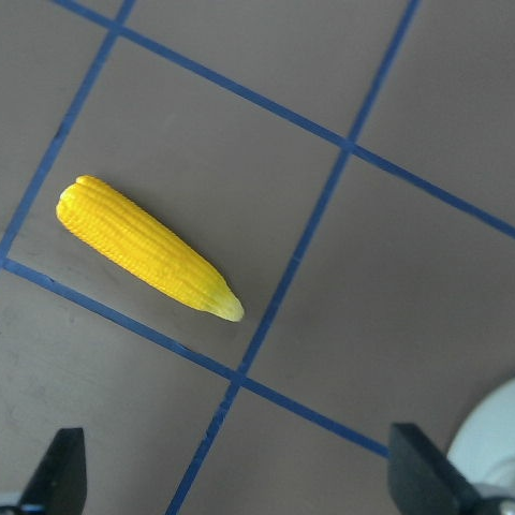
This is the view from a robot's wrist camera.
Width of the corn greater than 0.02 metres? yes
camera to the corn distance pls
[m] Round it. 0.41 metres
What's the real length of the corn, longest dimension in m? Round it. 0.19 metres
